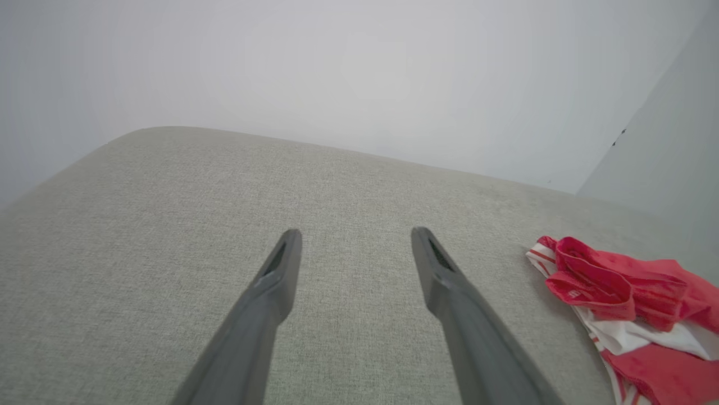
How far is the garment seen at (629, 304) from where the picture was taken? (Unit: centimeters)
Looks like 20.8 cm.
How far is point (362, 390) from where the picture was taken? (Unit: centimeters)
Looks like 18.0 cm.
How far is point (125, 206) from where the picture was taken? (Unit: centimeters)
Looks like 27.4 cm.
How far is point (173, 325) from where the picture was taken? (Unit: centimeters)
Looks like 18.6 cm.
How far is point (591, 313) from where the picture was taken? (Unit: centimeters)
Looks like 23.9 cm.
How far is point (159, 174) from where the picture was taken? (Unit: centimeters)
Looks like 32.7 cm.
